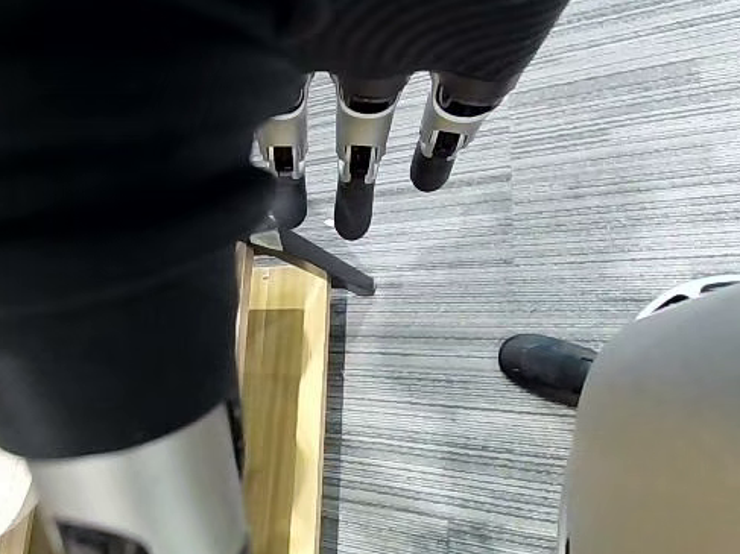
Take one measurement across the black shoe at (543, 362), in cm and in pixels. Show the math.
Actual size ≈ 6.4 cm
Edges: (533, 392), (552, 339)
Size in the image = √((552 - 533)² + (392 - 339)²) = 56 px
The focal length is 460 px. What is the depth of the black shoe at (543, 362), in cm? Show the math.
Distance = focal length × actual size / size in the image = 460 × 6.4 / 56 = 52.6 cm
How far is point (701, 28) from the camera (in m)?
0.54
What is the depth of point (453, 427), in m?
0.55
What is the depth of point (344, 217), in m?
0.19
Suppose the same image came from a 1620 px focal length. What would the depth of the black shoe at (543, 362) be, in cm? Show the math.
Distance = focal length × actual size / size in the image = 1620 × 6.4 / 56 = 185.1 cm
